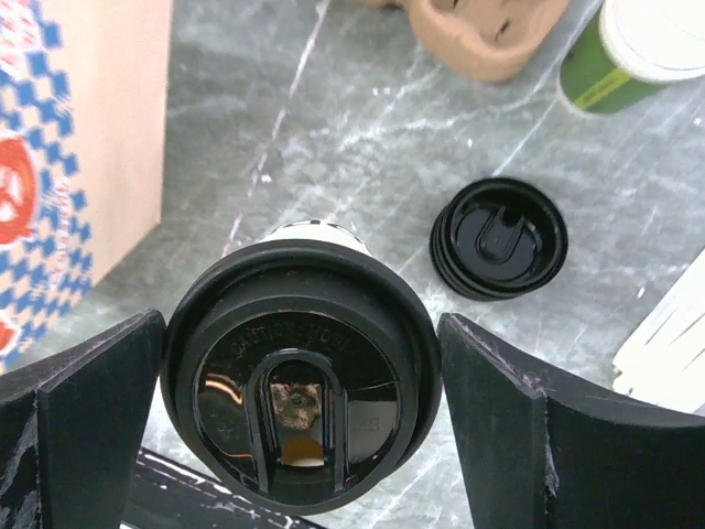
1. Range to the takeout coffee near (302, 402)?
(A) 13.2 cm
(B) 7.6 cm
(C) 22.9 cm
(A)
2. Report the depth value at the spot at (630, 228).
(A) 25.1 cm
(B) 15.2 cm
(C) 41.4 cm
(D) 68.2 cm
(C)
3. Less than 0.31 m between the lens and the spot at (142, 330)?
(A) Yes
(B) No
(A)
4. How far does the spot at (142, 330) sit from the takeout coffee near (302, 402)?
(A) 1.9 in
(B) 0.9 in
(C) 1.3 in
(A)
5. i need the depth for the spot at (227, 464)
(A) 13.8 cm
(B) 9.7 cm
(A)
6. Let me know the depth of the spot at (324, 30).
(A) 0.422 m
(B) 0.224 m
(A)
